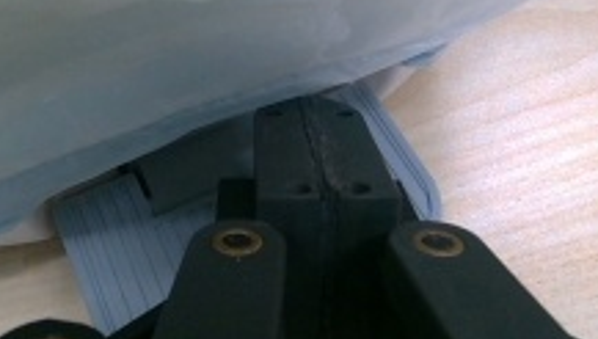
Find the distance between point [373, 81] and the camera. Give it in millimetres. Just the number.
130
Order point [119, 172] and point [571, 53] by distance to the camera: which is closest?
point [119, 172]
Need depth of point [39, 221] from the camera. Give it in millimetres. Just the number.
95
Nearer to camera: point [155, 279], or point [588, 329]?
point [155, 279]
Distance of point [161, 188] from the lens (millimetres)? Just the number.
98
